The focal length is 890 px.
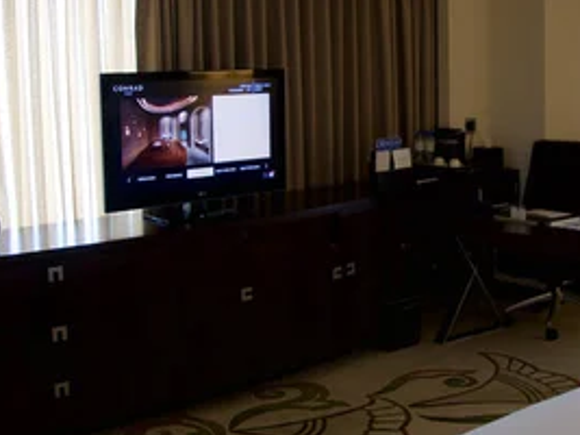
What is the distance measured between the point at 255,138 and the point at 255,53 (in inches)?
25.5

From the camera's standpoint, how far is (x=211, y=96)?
4.25 meters

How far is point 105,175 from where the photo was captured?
3.99m

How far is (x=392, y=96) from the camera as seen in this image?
215 inches

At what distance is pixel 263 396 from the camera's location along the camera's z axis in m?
4.25

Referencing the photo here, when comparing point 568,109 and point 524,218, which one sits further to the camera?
point 568,109

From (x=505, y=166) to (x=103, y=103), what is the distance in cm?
284

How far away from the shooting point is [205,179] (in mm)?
4297

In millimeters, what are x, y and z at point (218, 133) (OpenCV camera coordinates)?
(-332, -399, 4308)

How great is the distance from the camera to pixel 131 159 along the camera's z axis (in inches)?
160

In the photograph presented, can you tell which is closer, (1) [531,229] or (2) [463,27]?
(1) [531,229]

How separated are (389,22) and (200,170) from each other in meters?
1.78

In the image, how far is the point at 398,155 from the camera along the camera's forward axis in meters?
4.94

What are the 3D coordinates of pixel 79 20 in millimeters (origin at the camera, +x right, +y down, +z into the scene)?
(-990, -940, 4379)

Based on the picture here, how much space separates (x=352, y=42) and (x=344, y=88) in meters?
0.28

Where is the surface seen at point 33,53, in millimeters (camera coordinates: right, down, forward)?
(-1162, -760, 4272)

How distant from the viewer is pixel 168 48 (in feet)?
14.9

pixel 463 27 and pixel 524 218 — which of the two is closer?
pixel 524 218

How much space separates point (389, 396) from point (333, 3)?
2321mm

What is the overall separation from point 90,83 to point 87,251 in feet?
3.40

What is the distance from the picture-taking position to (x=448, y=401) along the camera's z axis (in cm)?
403
